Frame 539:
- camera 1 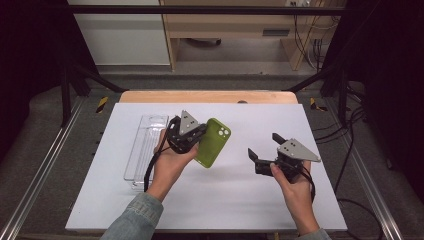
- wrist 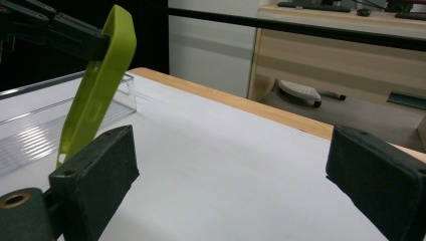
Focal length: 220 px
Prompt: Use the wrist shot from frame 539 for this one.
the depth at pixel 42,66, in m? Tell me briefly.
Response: About 0.95 meters from the camera.

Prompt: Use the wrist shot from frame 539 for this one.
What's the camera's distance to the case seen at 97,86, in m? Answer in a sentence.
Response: Its depth is about 0.14 meters.

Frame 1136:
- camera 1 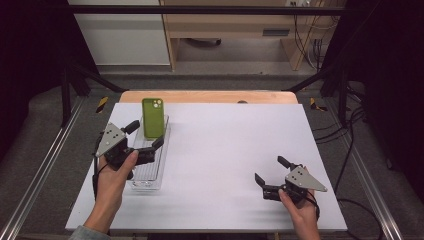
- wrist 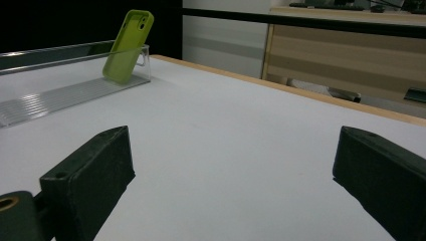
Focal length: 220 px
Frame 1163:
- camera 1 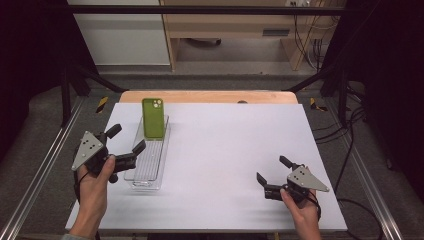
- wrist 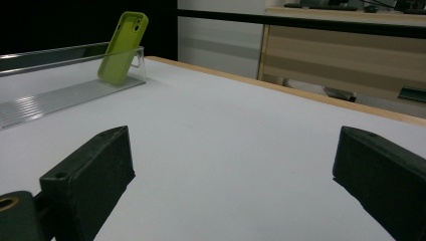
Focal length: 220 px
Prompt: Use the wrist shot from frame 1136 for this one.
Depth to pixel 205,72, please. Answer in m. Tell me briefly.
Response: About 0.53 meters from the camera.

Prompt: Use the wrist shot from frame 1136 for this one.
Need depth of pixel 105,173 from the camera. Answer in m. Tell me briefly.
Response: Approximately 0.07 meters.

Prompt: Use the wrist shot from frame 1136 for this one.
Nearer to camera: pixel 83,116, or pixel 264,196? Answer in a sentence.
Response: Pixel 264,196 is nearer.

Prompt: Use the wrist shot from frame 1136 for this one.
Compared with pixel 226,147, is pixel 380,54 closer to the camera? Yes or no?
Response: No.

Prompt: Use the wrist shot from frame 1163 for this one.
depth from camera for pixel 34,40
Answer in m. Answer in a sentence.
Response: It's 0.93 meters away.

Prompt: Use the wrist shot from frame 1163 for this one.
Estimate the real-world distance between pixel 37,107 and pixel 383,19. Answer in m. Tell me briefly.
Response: roughly 1.42 meters

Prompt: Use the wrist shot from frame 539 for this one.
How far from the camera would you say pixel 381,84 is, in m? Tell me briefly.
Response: 1.19 meters.

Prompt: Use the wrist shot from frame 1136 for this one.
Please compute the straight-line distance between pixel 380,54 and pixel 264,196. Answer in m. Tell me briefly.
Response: Around 1.33 meters, point to point.

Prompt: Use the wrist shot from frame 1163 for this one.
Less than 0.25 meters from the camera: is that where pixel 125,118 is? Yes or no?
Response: No.

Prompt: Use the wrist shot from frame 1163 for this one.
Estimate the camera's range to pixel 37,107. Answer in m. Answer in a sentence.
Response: I'd say 0.32 meters.

